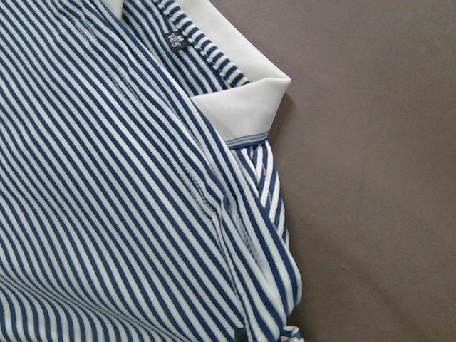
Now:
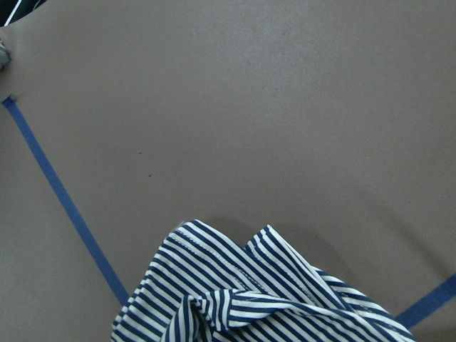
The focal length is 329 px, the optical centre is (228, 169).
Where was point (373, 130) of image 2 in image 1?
out of view
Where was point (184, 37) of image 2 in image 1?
out of view
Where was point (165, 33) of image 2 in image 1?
out of view
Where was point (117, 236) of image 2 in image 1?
out of view
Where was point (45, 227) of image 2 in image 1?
out of view
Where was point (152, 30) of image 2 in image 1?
out of view
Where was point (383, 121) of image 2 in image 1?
out of view
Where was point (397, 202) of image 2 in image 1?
out of view
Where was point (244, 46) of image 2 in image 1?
out of view
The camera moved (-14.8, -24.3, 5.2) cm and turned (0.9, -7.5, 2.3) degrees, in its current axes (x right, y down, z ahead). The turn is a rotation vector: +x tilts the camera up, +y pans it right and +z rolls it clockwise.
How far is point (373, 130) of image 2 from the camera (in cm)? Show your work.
In image 1: out of view, so can't triangulate
Depth by eye ≈ 22.5 cm
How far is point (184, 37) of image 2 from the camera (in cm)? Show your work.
In image 1: out of view, so can't triangulate
Depth by eye ≈ 27.6 cm
